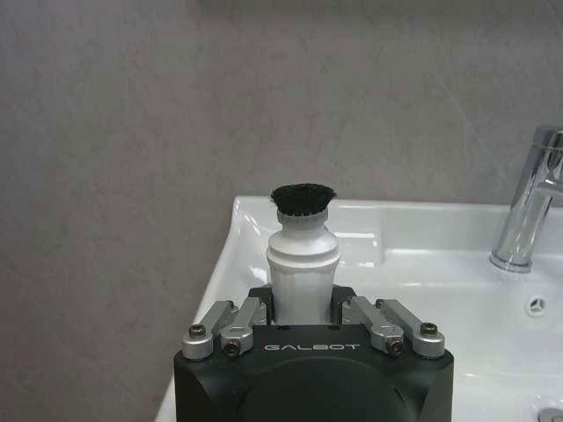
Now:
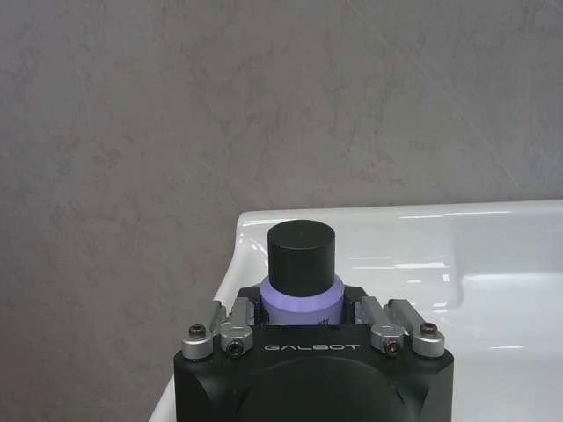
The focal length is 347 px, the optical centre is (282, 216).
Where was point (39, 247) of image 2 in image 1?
[55, 214]
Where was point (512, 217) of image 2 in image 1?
[417, 211]
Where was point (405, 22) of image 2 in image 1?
[358, 80]
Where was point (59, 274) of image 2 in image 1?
[69, 239]
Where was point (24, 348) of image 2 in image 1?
[16, 308]
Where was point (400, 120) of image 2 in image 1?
[351, 141]
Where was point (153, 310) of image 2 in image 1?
[148, 274]
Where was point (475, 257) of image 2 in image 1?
[393, 236]
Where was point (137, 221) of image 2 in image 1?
[149, 198]
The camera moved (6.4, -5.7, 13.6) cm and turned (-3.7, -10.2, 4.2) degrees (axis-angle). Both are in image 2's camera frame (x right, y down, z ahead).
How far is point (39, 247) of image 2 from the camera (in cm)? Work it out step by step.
In image 1: (55, 214)
Lens distortion: small
Without the rotation = (55, 214) rotated by (3.7, 10.2, -4.2) degrees = (134, 206)
Parallax in x = 134 - 39 = 95 px
Pixels from centre = 134 - 282 = -148 px
Depth = (focal length * move right - pixels from centre * move ahead) / parallax = (347 * 6.4 - (-148) * 13.6) / 95 = (2220.8 - (-2012.8)) / 95 = 4233.6 / 95 = 44.6 cm
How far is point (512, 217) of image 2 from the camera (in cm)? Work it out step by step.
In image 1: (417, 211)
Lens distortion: small
Without the rotation = (417, 211) rotated by (3.7, 10.2, -4.2) degrees = (493, 174)
Parallax in y = 174 - 217 = -43 px
Pixels from centre = 174 - 216 = -42 px
Depth = (focal length * move down - pixels from centre * move ahead) / parallax = (347 * (-5.7) - (-42) * 13.6) / (-43) = (-1977.9 - (-571.2)) / (-43) = -1406.7 / (-43) = 32.7 cm
